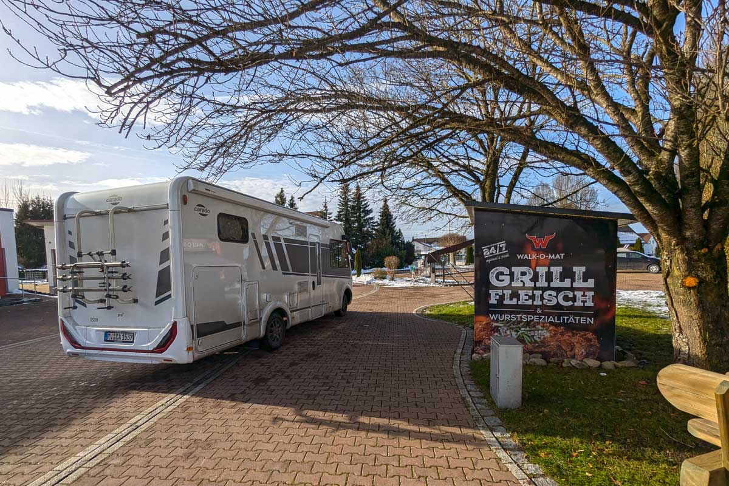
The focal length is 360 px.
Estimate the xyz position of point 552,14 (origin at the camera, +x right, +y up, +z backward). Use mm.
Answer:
(2192, 2667, -4250)

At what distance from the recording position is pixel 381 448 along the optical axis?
356cm

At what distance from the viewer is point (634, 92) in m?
4.77

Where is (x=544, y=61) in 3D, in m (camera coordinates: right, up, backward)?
(2.24, 2.26, -4.55)

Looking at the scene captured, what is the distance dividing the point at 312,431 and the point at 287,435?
270 mm

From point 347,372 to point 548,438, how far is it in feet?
10.2

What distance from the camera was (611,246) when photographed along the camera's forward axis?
5863mm

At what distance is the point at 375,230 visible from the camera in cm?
4134

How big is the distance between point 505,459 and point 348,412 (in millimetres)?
1815

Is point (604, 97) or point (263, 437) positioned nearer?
point (263, 437)

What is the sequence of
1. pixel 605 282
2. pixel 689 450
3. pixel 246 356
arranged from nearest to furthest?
pixel 689 450, pixel 605 282, pixel 246 356

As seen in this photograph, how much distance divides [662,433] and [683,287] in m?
2.04

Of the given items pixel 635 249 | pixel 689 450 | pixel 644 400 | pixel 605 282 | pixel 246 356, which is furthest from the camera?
pixel 635 249

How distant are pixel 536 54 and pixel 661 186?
2.35 metres

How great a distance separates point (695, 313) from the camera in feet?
15.3

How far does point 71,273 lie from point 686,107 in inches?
324

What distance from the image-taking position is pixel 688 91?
12.2 ft

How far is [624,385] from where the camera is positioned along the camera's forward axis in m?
4.96

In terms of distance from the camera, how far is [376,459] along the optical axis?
337 cm

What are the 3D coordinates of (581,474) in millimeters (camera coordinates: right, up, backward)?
(1831, -1955, -3082)

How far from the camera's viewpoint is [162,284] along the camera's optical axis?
16.3ft

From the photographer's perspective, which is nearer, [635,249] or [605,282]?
[605,282]
